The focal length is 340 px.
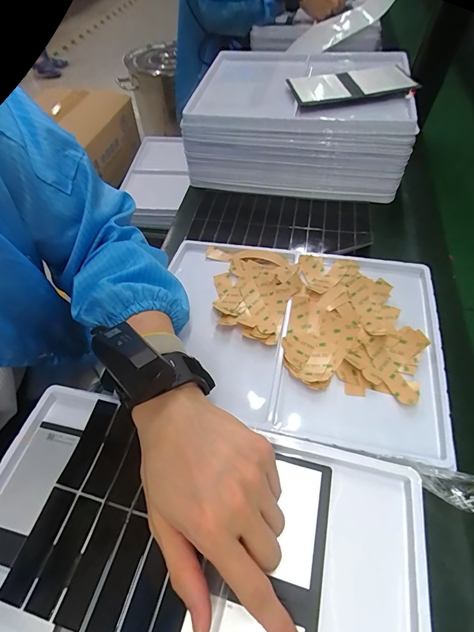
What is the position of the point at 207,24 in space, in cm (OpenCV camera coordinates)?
(-9.0, -87.7, 101.3)

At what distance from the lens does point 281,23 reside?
1050mm

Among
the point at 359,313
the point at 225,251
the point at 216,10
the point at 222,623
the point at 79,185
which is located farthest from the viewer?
the point at 216,10

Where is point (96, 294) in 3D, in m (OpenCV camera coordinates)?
(-0.126, -0.019, 0.300)

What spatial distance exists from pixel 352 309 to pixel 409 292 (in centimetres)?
9.6

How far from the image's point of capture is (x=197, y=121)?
49.1 cm

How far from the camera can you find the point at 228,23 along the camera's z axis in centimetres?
100.3

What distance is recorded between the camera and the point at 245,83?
1.963 ft

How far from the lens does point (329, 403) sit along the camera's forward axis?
12.93 inches

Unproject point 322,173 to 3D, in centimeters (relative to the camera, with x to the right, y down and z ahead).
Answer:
(12.9, -21.4, 50.6)

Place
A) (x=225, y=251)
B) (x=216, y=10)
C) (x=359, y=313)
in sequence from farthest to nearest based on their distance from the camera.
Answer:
1. (x=216, y=10)
2. (x=225, y=251)
3. (x=359, y=313)

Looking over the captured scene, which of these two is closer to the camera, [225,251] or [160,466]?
[160,466]

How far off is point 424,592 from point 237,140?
0.543m

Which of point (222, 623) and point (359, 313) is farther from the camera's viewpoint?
point (359, 313)

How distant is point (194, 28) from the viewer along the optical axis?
41.63 inches

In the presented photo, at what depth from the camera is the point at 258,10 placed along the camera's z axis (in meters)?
0.978

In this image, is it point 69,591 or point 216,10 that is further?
point 216,10

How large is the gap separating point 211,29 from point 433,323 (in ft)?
3.635

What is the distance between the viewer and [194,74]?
1.191 m

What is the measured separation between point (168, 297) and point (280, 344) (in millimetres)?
125

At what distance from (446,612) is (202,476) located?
0.209m

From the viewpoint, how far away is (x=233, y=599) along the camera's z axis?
21.9 cm

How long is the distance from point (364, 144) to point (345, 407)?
1.130ft
